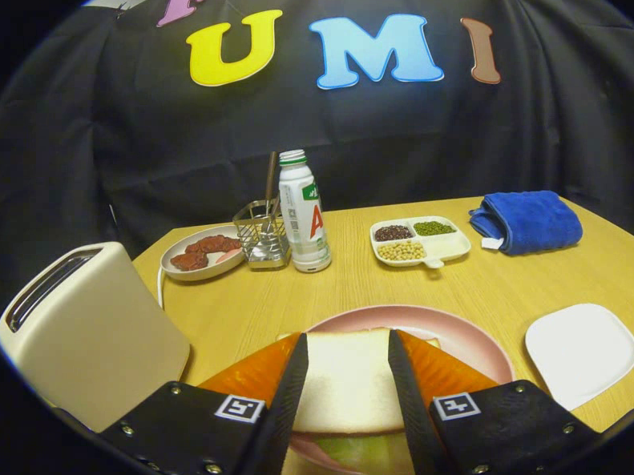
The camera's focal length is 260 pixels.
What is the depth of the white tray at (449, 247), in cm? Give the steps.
Real size ≈ 17.1 cm
Opposite edges: (370, 242), (470, 242)
Size in pixels = 470 − 370 = 100 px
Distance from the camera = focal length × real size ÷ size in pixels = 260 × 17.1 ÷ 100 = 44.5 cm
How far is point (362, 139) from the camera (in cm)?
67.5
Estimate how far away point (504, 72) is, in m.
0.584
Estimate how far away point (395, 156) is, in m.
0.699
